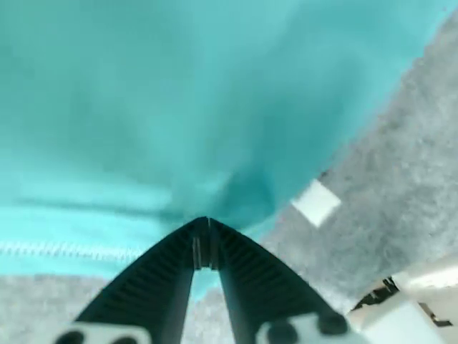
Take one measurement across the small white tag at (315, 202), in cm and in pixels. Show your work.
Actual span ≈ 1.8 cm
Opposite edges: (303, 215), (329, 189)
Span in the image = sqrt((329 - 303)^2 + (215 - 189)^2) = 37 px
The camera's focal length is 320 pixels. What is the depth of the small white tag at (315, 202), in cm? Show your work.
Depth = focal length * actual span / span in the image = 320 * 1.8 / 37 = 15.6 cm
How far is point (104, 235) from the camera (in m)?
0.130
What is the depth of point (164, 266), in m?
0.103
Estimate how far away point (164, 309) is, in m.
0.086
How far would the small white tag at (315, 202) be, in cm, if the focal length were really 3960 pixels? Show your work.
Depth = focal length * actual span / span in the image = 3960 * 1.8 / 37 = 192.6 cm
